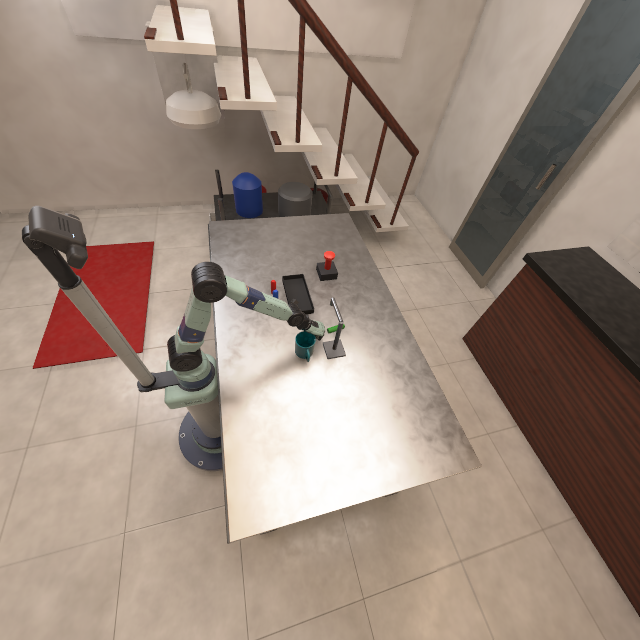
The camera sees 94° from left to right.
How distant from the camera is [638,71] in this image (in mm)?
1695

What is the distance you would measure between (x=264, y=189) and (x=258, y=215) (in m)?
0.67

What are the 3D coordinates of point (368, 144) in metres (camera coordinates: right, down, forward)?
(0.548, -1.984, 3.373)

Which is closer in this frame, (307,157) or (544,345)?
(544,345)

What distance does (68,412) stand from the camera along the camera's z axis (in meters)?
1.92

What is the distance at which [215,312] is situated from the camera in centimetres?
147.4

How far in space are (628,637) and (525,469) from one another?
0.81 metres

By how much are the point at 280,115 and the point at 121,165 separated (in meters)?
1.68

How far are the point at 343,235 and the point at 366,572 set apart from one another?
1.94 metres

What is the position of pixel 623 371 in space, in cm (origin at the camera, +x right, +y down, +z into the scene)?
(153.5, 26.0, 150.9)

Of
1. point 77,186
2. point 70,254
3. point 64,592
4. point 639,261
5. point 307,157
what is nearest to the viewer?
point 70,254

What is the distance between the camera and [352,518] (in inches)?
68.12

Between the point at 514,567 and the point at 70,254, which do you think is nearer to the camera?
the point at 70,254

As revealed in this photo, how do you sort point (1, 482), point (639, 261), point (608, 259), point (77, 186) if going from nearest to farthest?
1. point (1, 482)
2. point (639, 261)
3. point (608, 259)
4. point (77, 186)

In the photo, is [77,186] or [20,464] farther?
[77,186]

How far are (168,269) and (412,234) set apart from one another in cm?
265.3

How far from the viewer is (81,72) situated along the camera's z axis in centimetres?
235.1

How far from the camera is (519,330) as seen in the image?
2.06 metres

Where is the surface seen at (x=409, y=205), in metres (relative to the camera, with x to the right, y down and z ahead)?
(1.167, -1.493, 3.892)

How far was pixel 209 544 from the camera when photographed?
1592mm

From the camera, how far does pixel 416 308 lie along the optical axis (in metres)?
2.79

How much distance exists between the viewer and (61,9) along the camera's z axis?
208.4 centimetres

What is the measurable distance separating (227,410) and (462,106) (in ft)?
11.99
